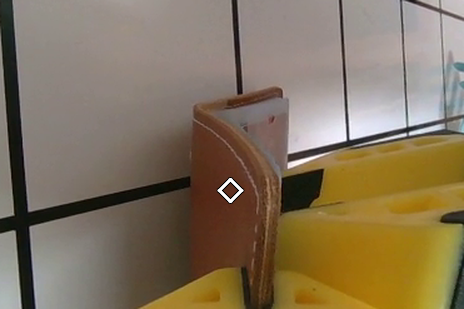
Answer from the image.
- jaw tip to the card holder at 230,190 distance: 0.029 m
